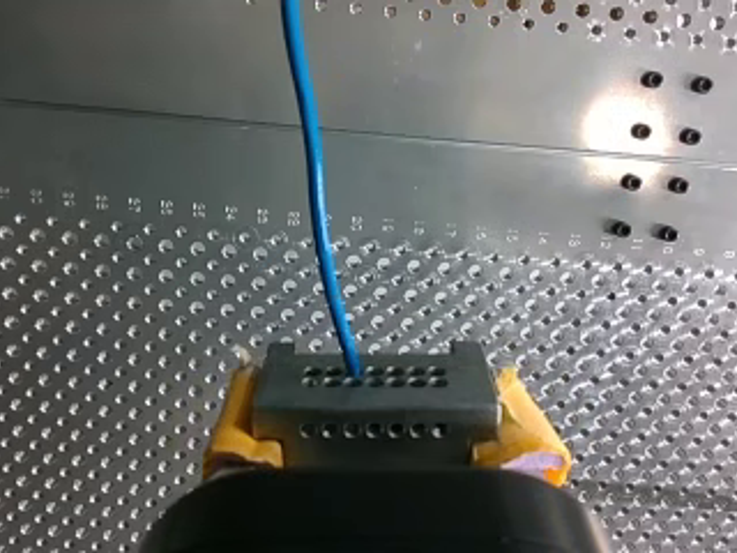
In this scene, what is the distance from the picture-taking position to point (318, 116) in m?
0.420

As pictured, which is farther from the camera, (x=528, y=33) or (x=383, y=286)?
(x=383, y=286)

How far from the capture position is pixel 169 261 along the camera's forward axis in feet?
1.461

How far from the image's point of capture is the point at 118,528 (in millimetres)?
501

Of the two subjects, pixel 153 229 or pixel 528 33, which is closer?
pixel 528 33

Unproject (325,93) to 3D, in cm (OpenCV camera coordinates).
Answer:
(-2.6, -10.9, 41.8)

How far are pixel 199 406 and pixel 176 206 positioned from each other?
13.9cm

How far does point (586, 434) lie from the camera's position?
1.597 feet

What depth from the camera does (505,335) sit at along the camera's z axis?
463 millimetres

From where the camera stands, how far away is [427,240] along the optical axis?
44.4 centimetres

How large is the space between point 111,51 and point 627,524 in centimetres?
47.1

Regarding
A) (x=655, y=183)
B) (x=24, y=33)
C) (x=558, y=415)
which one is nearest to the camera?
(x=24, y=33)

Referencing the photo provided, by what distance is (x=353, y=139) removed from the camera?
1.397ft

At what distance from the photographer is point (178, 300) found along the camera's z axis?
45.3cm

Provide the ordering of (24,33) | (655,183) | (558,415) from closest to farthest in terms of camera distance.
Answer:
(24,33)
(655,183)
(558,415)

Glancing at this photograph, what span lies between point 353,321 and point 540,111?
0.578 ft

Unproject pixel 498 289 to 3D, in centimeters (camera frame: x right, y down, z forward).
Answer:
(8.5, 0.8, 45.4)

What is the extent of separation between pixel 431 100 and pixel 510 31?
5.9 cm

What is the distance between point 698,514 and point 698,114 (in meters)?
0.286

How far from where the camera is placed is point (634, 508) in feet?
1.646

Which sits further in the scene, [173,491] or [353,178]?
[173,491]

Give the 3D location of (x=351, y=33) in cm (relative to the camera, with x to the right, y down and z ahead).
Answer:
(-1.0, -14.1, 40.9)

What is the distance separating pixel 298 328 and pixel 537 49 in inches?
8.96
